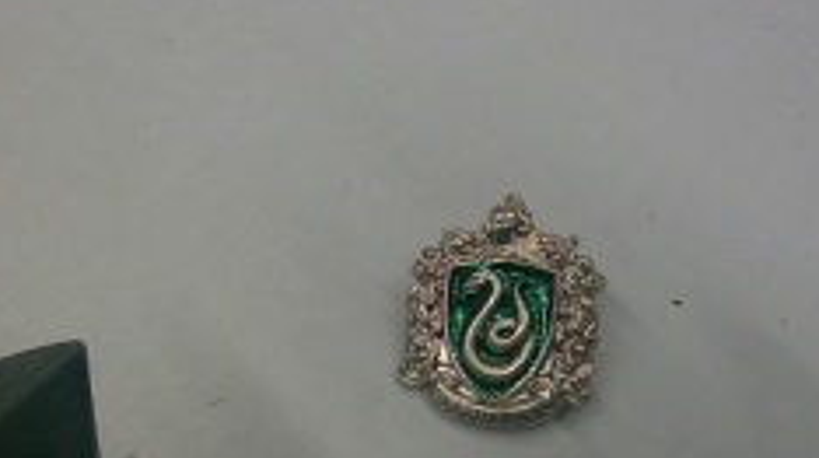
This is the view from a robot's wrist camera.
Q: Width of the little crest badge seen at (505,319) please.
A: 3 cm.
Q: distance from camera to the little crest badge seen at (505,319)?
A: 13 cm.
